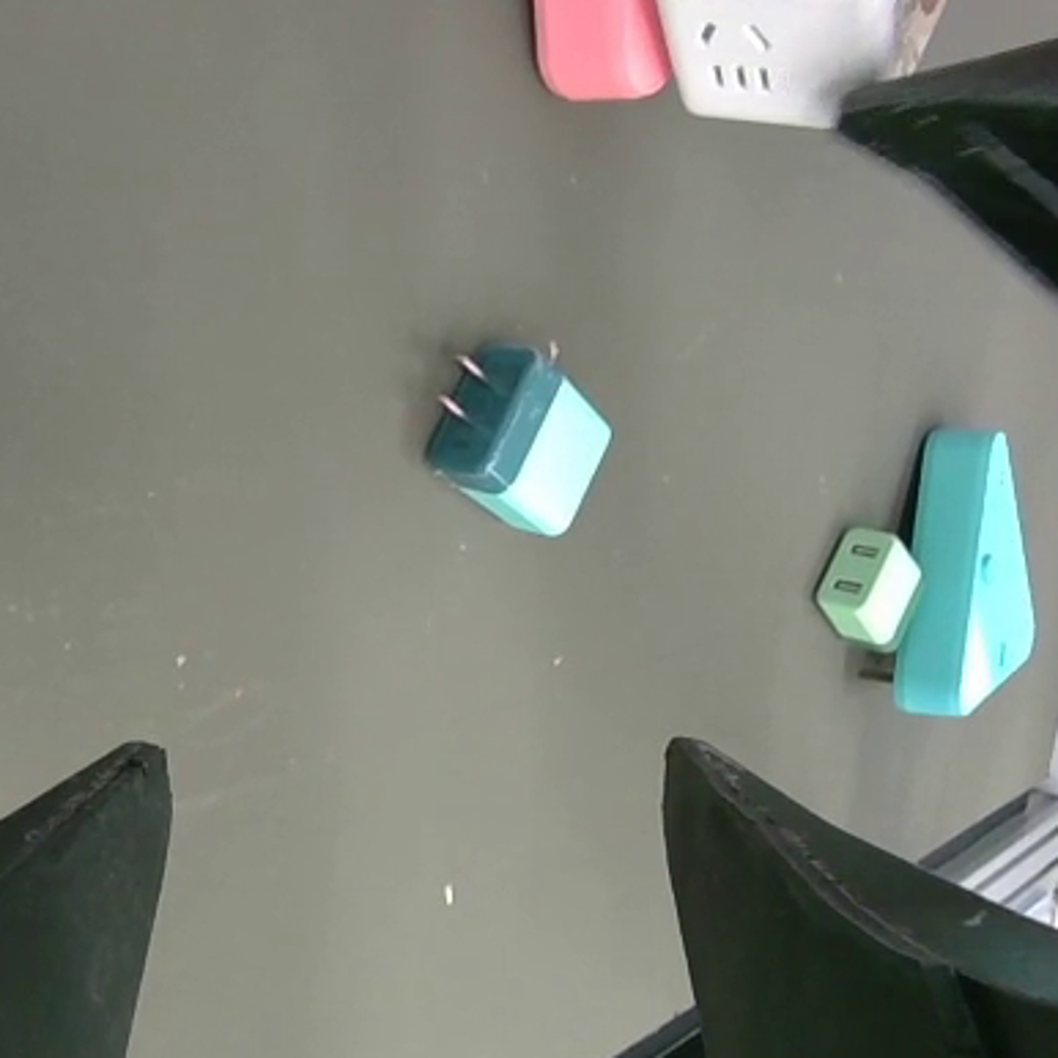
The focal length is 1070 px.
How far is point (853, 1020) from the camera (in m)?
0.08
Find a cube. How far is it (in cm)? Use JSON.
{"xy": [522, 442], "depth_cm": 30.6}
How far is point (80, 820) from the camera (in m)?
0.11
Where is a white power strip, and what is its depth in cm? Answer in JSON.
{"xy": [766, 45], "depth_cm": 26.4}
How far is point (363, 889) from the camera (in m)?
0.34
